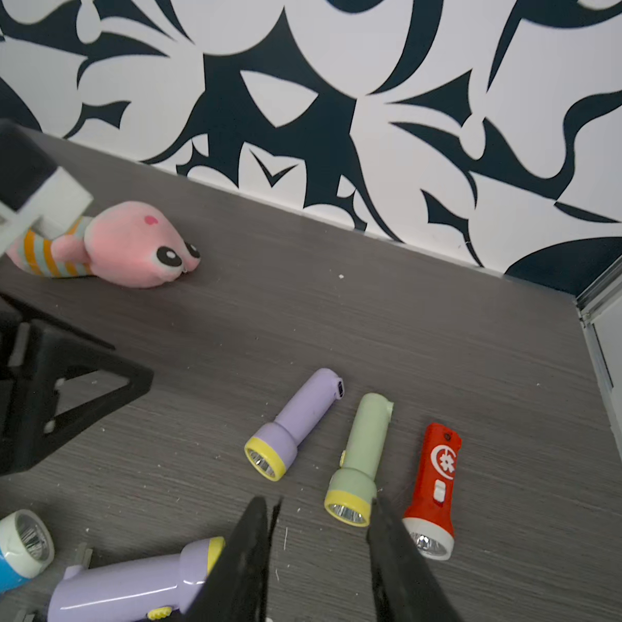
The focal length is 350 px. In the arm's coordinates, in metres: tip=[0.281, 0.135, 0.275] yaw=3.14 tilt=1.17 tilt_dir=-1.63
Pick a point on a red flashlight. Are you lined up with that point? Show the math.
Red flashlight: pixel (427, 514)
Where the gripper would land if it went straight down: (290, 590)
Gap right in the picture ≈ 0.116 m
Gap up in the picture ≈ 0.050 m
Picture right, in the arm's axes = (cos(yaw), sin(yaw)) = (cos(3.14), sin(3.14)) = (-1.000, 0.002)
Picture up, in the arm's axes = (-sin(yaw), cos(yaw)) = (-0.002, -1.000)
Move = gap right * picture right + gap up * picture up = 0.116 * (-1.000, 0.002) + 0.050 * (-0.002, -1.000) = (-0.116, -0.050) m
Target = tip + move = (0.281, 0.135) + (-0.116, -0.050) = (0.165, 0.085) m
Length of the move = sqrt((-0.116)^2 + (-0.050)^2) = 0.126 m
Lined up (within 0.02 m)? 0.126 >= 0.02, so no
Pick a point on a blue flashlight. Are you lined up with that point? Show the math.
Blue flashlight: pixel (9, 558)
Where the gripper would land if it went straight down: (290, 590)
Gap right in the picture ≈ -0.204 m
Gap up in the picture ≈ 0.012 m
Picture right, in the arm's axes = (cos(yaw), sin(yaw)) = (cos(3.14), sin(3.14)) = (-1.000, 0.002)
Picture up, in the arm's axes = (-sin(yaw), cos(yaw)) = (-0.002, -1.000)
Move = gap right * picture right + gap up * picture up = -0.204 * (-1.000, 0.002) + 0.012 * (-0.002, -1.000) = (0.204, -0.012) m
Target = tip + move = (0.281, 0.135) + (0.204, -0.012) = (0.485, 0.123) m
Length of the move = sqrt(0.204^2 + (-0.012)^2) = 0.204 m
Lined up (within 0.02 m)? 0.204 >= 0.02, so no
